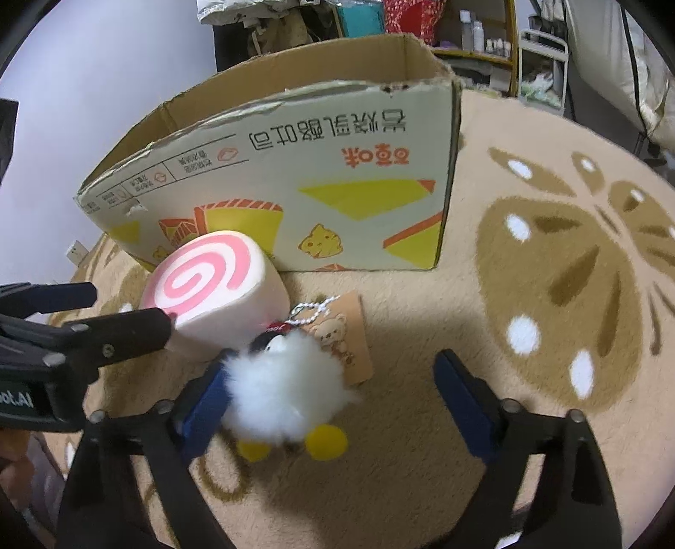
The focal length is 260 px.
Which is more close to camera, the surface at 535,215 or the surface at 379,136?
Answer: That's the surface at 379,136.
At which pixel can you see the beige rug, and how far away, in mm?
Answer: 551,274, 126 mm
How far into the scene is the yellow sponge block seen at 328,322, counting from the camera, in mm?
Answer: I don't see any yellow sponge block in this image.
